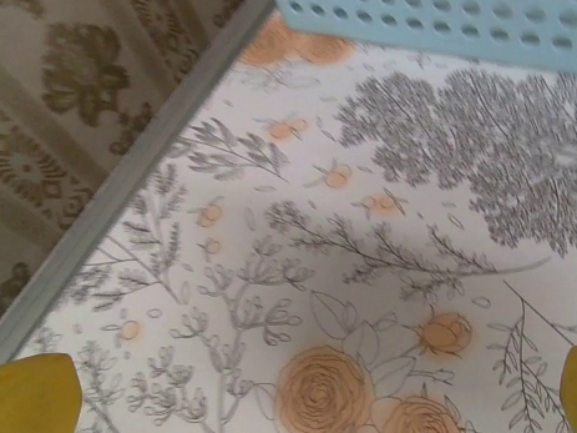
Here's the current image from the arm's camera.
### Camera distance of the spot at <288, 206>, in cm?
24.8 centimetres, roughly.

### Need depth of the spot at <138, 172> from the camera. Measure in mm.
Depth: 297 millimetres.

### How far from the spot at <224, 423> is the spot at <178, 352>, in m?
I get 0.039 metres.

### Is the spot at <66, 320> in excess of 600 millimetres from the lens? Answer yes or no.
no

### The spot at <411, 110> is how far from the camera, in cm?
The camera is 25.8 centimetres from the spot at <411, 110>.

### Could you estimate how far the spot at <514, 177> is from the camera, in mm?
About 224 millimetres.

